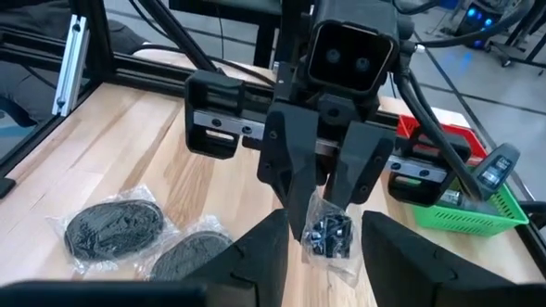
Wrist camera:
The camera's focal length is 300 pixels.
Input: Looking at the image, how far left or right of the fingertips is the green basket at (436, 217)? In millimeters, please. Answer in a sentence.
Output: Taken left-right from the claw, the green basket at (436, 217) is located 187 mm to the right.
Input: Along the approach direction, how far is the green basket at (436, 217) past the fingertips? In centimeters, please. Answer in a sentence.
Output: Looking down the gripper's axis, the fingertips are behind the green basket at (436, 217) by 28.2 cm.
